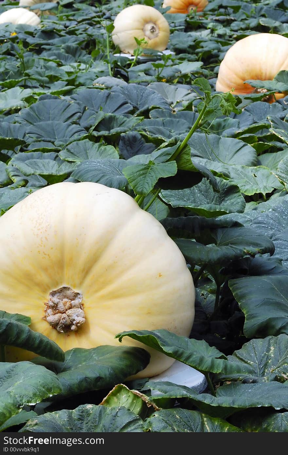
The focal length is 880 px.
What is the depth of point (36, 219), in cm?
282.5
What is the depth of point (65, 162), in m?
4.18
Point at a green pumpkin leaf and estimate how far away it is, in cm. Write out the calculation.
Location: (185, 349)
Edges: (122, 332), (250, 370)
Size in the image = √((250 - 122)² + (370 - 332)²) = 134 px
Physical size ≈ 39.2 cm
Depth = focal length · physical size / size in the image = 880 · 39.2 / 134 = 257.4 cm
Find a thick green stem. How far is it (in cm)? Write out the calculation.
Location: (189, 135)
Edges: (172, 160), (206, 105)
Size in the image = √((206 - 172)² + (160 - 105)²) = 65 px
Physical size ≈ 21.6 cm
Depth = focal length · physical size / size in the image = 880 · 21.6 / 65 = 292.4 cm
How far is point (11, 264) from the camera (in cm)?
280.5
